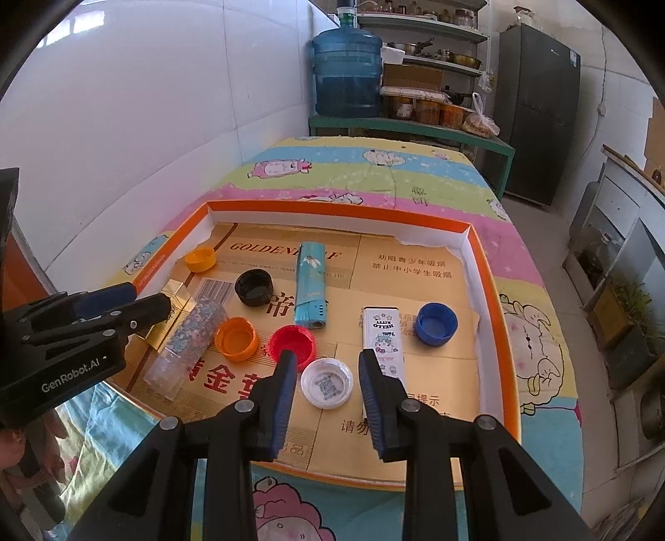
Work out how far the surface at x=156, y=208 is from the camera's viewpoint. Estimated at 0.294 meters.
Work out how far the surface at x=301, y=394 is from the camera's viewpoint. Estimated at 0.151 meters.
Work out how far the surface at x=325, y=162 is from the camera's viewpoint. Estimated at 0.439 meters.
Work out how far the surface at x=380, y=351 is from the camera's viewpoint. Estimated at 0.156 meters.
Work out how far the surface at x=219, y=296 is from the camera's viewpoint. Estimated at 0.203 meters.
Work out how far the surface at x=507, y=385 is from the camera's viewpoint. Estimated at 0.121 meters.
